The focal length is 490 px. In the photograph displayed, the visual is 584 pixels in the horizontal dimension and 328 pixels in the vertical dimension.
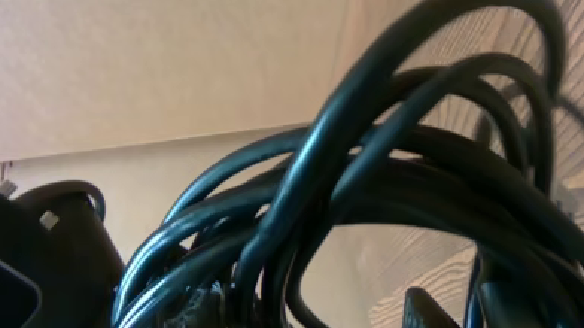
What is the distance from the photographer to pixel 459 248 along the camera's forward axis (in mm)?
453

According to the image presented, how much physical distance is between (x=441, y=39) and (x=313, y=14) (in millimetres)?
298

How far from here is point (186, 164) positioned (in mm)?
935

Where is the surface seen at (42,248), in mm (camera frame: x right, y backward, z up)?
(-85, -174, -29)

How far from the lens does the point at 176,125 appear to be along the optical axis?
0.87m

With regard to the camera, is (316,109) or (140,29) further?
(316,109)

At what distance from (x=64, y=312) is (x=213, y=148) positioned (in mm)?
780

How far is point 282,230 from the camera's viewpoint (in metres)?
0.10

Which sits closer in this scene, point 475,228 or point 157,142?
point 475,228

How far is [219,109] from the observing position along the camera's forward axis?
851mm

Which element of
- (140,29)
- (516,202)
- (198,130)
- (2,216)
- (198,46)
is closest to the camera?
(516,202)

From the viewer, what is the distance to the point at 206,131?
913 mm

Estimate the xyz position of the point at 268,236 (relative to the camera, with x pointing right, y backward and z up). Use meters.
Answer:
(-0.004, -0.097, -0.014)

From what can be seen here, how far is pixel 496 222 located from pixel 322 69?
0.72 meters

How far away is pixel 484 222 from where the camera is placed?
0.10 metres

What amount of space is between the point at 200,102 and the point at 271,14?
0.747ft

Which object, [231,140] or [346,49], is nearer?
[346,49]

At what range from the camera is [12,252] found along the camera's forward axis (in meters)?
0.17

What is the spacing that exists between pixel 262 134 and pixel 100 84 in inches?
13.10

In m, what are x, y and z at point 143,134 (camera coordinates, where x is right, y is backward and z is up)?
(-0.261, -0.875, 0.053)

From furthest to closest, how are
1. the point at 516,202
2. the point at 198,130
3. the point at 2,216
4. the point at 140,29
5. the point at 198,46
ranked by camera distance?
the point at 198,130
the point at 198,46
the point at 140,29
the point at 2,216
the point at 516,202

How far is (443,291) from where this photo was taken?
0.52 meters

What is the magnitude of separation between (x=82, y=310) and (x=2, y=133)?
28.71 inches
